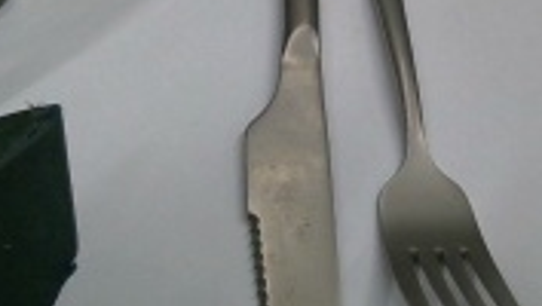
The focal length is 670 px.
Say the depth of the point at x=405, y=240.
About 154 mm from the camera.

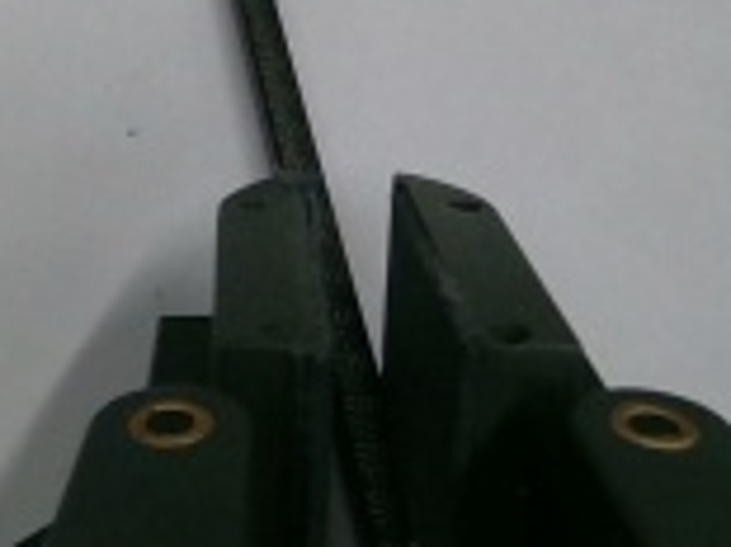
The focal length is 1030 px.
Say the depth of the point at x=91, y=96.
About 122 mm from the camera.

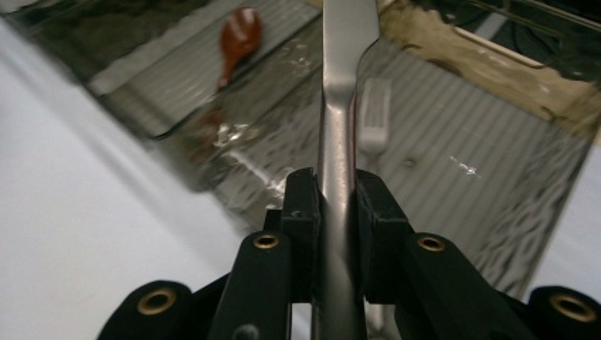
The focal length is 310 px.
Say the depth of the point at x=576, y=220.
About 217 mm from the camera.

